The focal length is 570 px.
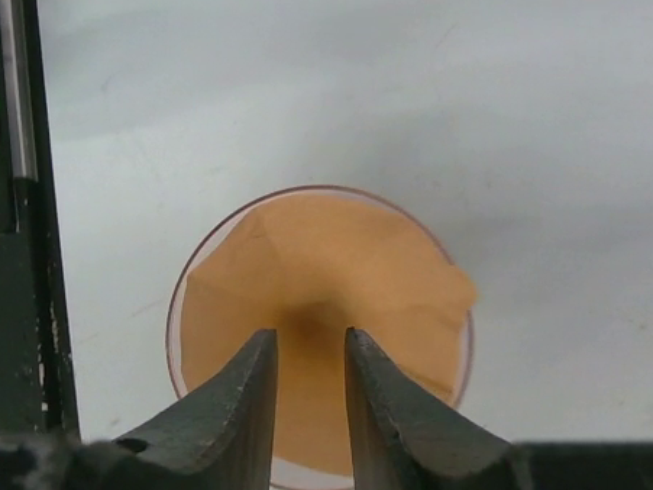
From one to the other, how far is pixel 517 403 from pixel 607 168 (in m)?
0.19

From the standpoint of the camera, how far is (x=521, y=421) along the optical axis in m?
0.41

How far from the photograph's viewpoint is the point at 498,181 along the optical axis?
0.44 m

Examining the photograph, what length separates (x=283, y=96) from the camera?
44.4 centimetres

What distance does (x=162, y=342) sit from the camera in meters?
0.42

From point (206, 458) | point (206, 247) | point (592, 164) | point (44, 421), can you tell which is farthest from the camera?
point (592, 164)

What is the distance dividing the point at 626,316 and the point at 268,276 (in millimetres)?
304

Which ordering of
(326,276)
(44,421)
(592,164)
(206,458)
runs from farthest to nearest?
(592,164)
(44,421)
(326,276)
(206,458)

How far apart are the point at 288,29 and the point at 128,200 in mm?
183

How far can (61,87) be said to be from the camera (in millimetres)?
443

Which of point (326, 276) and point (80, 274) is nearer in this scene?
point (326, 276)

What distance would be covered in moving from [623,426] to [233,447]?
1.396 feet

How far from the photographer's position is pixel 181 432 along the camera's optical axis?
0.08 meters

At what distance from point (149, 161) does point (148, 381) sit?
0.17 meters

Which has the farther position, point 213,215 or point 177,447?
point 213,215

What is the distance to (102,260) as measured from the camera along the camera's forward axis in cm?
42.4

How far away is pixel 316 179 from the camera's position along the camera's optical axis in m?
0.43

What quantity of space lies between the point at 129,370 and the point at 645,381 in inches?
15.11

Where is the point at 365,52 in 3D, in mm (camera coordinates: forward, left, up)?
(450, -30, 149)

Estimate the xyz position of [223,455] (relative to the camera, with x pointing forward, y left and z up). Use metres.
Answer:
(0.070, 0.013, -0.027)

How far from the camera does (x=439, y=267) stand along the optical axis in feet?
0.73

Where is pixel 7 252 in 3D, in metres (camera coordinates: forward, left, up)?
(0.420, 0.241, -0.006)

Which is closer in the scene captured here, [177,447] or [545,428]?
[177,447]
